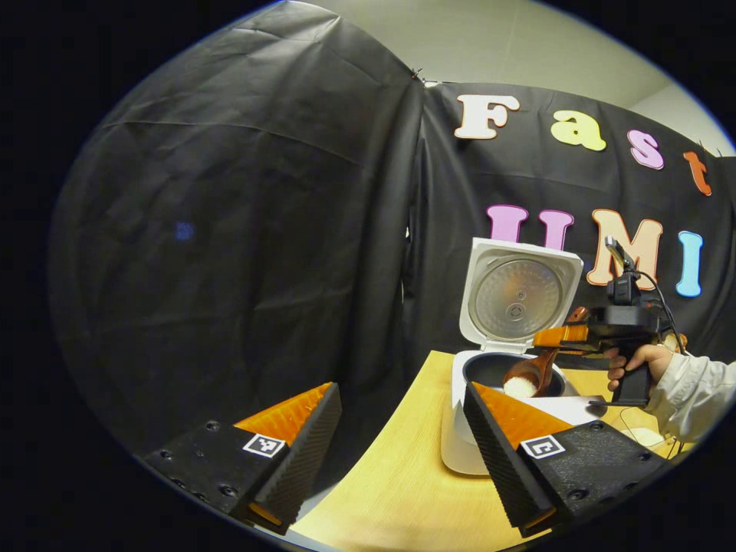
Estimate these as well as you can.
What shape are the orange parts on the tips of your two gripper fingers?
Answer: They look roughly triangular, narrowing to a point.
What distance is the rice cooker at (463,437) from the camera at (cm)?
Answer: 23.7 centimeters
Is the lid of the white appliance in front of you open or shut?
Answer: Open
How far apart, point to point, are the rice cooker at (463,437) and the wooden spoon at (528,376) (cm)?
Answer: 14.1 centimeters
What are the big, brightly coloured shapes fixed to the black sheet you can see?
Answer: Letters of the alphabet
